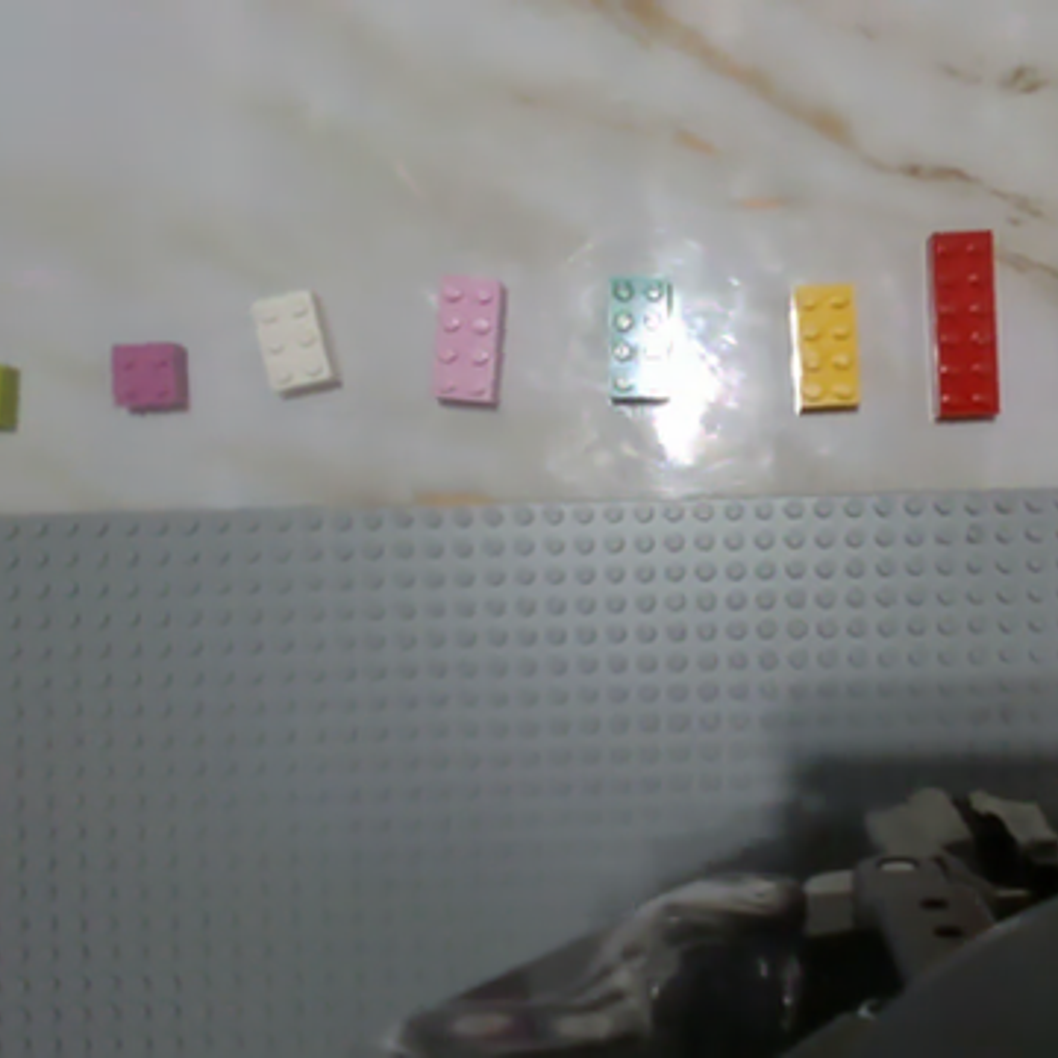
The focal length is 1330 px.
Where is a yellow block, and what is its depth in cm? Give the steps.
Location: (827, 368)
Edges: (822, 285), (828, 408)
Span in pixels = sqrt((828 - 822)^2 + (408 - 285)^2) = 123 px
True span ≈ 3.2 cm
Depth = focal length * true span / span in pixels = 1330 * 3.2 / 123 = 34.6 cm
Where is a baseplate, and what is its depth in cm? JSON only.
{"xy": [224, 768], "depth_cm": 34.8}
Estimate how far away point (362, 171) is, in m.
0.356
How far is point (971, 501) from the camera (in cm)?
35.0
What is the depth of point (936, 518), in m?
0.350
